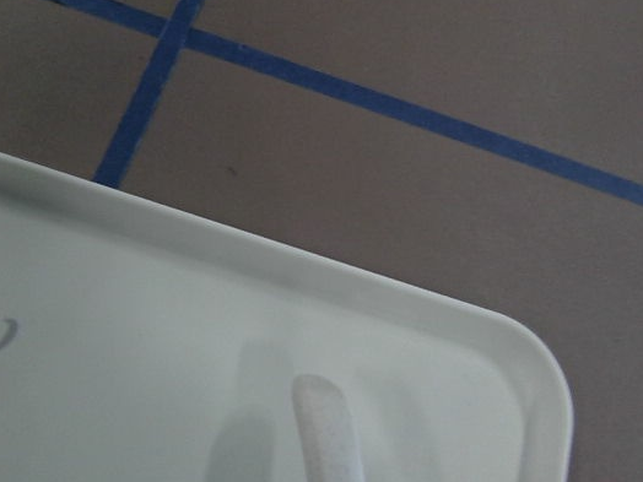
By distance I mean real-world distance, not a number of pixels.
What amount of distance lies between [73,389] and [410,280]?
0.123 metres

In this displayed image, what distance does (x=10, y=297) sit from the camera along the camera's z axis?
18.3cm

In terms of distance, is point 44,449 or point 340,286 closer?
point 44,449

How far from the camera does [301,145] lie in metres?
0.227

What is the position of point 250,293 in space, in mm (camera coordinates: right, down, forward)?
(-25, 19, 199)

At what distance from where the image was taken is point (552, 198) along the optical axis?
0.242 meters

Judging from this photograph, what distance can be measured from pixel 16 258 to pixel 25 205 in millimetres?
19

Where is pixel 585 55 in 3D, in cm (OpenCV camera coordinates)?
(12.4, -8.7, 27.4)

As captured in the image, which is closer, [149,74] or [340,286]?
[340,286]

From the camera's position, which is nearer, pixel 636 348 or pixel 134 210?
pixel 134 210

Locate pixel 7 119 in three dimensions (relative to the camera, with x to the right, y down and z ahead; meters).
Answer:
(-0.114, -0.044, 0.206)

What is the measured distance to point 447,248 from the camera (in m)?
0.224

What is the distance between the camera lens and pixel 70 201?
0.193 m

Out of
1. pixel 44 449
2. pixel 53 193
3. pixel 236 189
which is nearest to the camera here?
pixel 44 449

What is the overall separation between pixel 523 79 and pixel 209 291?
0.558 feet

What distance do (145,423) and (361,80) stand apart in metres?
0.159

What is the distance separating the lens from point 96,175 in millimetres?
204

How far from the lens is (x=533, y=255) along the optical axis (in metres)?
0.231

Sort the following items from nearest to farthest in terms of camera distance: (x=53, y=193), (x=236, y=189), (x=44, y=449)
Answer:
(x=44, y=449) < (x=53, y=193) < (x=236, y=189)

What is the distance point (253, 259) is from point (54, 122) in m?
0.090

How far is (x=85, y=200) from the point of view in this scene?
19.3 cm

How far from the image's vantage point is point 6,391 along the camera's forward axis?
17.3 centimetres

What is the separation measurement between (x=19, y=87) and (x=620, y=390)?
0.831 feet
